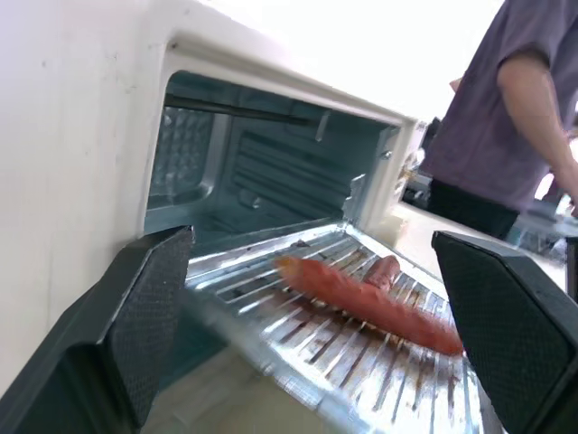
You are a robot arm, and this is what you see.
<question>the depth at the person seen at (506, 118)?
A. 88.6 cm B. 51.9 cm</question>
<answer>A.</answer>
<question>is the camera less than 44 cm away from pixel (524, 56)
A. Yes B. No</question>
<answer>B.</answer>
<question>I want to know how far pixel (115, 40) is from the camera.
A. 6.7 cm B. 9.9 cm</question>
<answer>B.</answer>
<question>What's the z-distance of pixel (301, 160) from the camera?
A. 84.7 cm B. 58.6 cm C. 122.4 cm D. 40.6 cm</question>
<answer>D.</answer>
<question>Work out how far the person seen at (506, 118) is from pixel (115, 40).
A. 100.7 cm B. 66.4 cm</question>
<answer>A.</answer>
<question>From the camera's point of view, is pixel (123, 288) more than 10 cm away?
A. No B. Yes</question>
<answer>A.</answer>
